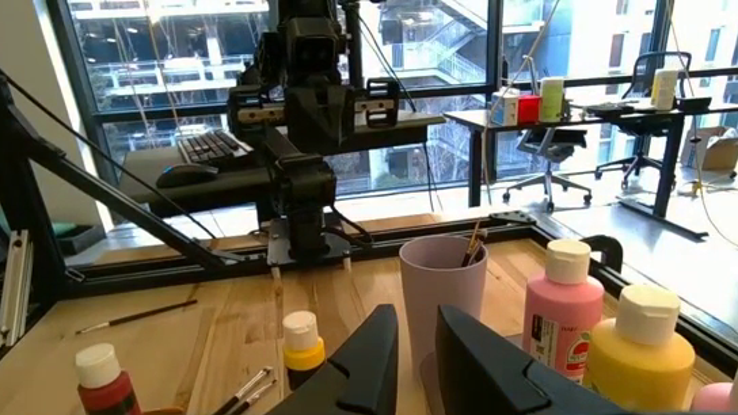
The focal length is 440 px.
Is the yellow bottle left or right of the robot hand? -> right
Which way is the pale purple cup from the gripper, left or right? -> right
How much approach distance remains between the fingertips and the pale purple cup, in mm? -> ~221 mm
How should the TCP move vertically in its camera image, up or down, to point straight at the yellow bottle? -> down
